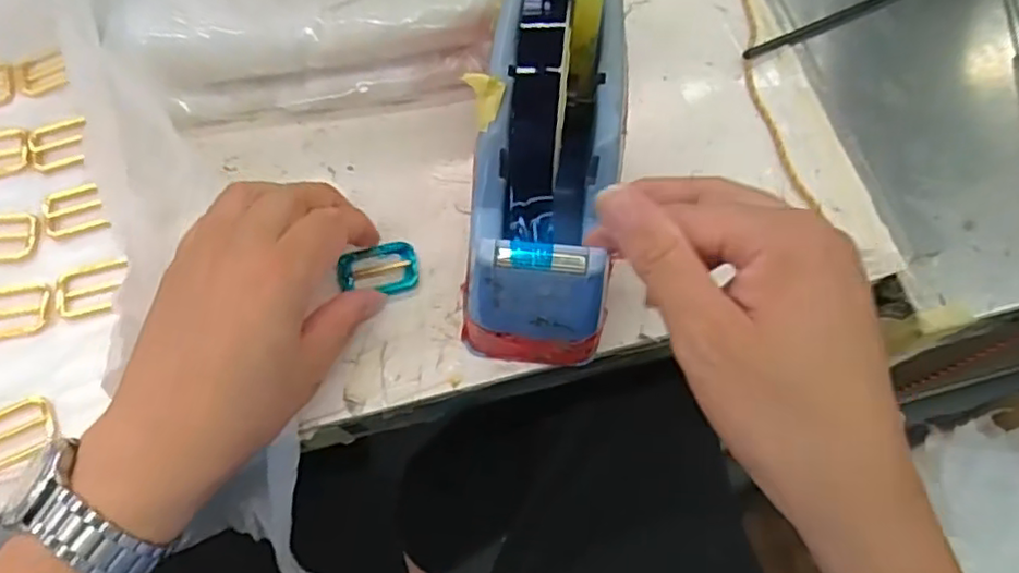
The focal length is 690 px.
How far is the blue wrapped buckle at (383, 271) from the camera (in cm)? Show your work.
Opposite edges: (337, 279), (418, 264)
Real span ~ 4.7 cm
Apparent span = sqrt((418 - 337)**2 + (279 - 264)**2) = 82 px
Distance from the camera = focal length * real span / apparent span = 690 * 4.7 / 82 = 39.5 cm
